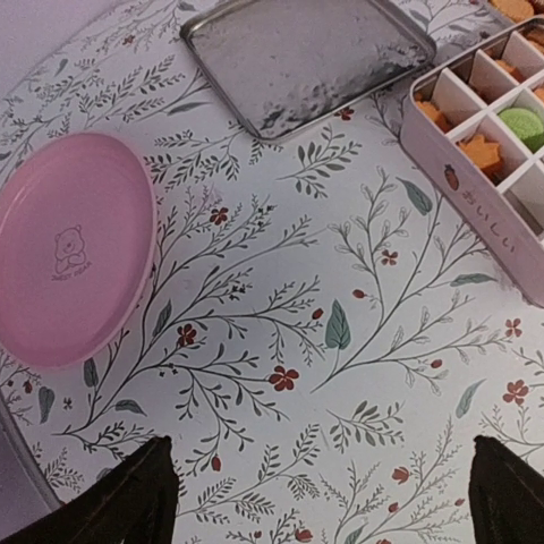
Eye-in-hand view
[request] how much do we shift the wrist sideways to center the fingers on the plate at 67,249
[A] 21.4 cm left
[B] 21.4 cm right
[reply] A
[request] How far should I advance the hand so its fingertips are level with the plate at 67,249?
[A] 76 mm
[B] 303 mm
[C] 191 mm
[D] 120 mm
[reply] C
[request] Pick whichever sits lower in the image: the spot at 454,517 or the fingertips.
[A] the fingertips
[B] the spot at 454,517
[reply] B
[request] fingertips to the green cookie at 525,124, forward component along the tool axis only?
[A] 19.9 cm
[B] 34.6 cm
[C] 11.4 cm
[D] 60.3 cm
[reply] A
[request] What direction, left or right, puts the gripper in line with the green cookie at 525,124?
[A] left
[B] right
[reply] B
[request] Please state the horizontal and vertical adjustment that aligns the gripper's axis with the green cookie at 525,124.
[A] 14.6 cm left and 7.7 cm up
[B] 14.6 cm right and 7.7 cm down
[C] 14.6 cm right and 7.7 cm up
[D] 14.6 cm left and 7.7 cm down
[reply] C
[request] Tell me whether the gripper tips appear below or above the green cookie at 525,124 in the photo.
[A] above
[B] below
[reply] B
